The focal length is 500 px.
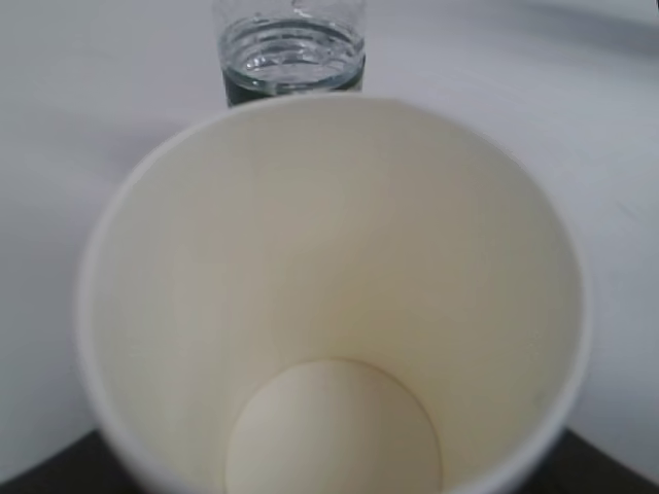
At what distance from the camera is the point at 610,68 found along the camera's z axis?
358 millimetres

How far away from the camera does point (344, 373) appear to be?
0.538 feet

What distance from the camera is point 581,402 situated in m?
0.190

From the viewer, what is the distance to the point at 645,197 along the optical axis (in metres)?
0.269

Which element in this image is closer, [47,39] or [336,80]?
[336,80]

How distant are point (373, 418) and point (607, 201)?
0.184 meters

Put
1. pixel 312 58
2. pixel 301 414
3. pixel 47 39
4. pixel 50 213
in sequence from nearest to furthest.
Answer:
pixel 301 414 → pixel 312 58 → pixel 50 213 → pixel 47 39

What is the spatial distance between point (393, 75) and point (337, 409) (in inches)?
9.63

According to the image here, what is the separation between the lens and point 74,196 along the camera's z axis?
25.5cm

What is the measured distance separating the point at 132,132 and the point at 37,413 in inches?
6.39

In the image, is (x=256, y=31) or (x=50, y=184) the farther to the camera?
(x=50, y=184)

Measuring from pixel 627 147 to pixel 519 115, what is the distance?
0.206 ft

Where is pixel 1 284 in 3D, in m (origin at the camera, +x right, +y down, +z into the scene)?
(-0.139, 0.023, 0.217)

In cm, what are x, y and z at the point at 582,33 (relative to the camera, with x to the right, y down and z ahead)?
(19.5, -15.2, 39.5)

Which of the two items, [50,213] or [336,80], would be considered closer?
[336,80]

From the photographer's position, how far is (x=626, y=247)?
0.244 meters

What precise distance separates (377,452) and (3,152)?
0.251m

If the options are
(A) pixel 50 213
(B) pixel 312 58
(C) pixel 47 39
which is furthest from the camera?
(C) pixel 47 39

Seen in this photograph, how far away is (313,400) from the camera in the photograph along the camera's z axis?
0.520 ft

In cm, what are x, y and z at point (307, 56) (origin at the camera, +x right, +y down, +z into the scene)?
(-0.9, -6.8, 19.9)

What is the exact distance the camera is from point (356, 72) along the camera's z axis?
20.0 centimetres

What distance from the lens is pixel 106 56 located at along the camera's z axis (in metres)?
0.344

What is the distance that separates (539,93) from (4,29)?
0.376 metres
